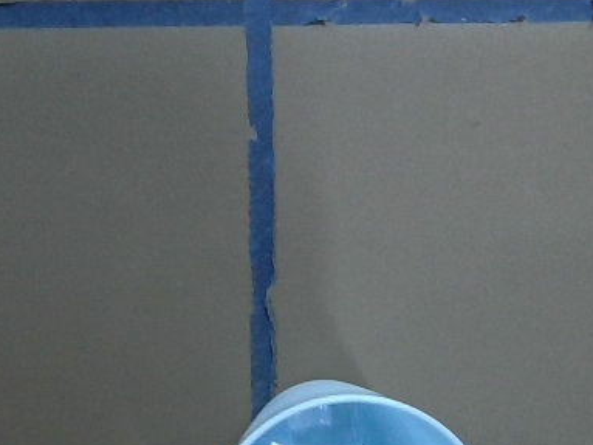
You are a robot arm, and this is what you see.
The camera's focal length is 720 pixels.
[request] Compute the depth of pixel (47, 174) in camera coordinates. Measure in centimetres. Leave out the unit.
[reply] 26.0
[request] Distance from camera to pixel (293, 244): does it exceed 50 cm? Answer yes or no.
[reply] No.
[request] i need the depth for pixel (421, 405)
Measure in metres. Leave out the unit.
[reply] 0.263
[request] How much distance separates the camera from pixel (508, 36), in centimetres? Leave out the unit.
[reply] 26.9
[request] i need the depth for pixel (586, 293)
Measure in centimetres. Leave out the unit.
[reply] 26.7
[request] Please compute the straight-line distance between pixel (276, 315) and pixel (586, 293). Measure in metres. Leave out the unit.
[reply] 0.116
